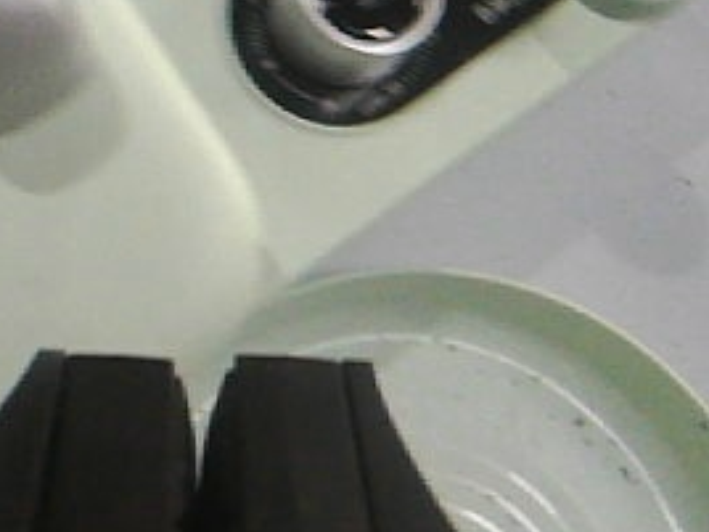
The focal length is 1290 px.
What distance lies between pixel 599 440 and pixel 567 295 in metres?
0.04

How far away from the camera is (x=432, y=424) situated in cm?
33.5

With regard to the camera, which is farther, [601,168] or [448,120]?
[601,168]

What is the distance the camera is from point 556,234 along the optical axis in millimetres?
361

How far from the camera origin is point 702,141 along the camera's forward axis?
0.38 meters

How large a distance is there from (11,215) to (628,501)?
7.71 inches

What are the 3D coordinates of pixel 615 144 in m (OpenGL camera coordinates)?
(0.072, 0.034, -0.372)

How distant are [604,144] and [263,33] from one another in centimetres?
13.0

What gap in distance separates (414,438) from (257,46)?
11.2 centimetres

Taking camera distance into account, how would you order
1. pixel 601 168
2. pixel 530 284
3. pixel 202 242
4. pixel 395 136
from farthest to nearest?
pixel 601 168, pixel 530 284, pixel 395 136, pixel 202 242

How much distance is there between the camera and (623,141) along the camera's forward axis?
1.224 ft

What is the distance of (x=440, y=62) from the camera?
29.2cm

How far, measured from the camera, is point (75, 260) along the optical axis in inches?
8.43

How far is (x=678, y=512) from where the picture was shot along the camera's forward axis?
34.8 centimetres

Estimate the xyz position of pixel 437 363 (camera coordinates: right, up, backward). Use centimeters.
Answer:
(2.1, -2.5, -33.8)

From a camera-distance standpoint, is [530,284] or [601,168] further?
[601,168]

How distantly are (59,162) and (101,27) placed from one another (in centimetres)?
2.5

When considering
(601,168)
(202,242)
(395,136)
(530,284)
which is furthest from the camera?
(601,168)

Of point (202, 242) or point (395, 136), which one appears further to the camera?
point (395, 136)

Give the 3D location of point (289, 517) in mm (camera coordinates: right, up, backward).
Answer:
(-5, -17, -93)

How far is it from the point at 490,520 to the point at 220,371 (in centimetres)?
7.8

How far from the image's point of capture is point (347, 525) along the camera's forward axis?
0.09 metres

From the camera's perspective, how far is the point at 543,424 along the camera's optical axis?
34.4 centimetres
